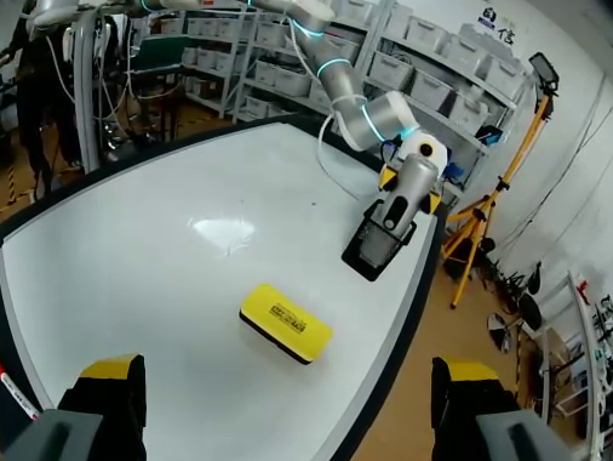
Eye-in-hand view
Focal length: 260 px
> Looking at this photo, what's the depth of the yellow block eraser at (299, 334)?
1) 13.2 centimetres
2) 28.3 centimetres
2) 28.3 centimetres
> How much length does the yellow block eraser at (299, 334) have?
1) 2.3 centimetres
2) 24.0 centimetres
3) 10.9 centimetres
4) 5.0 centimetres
3) 10.9 centimetres
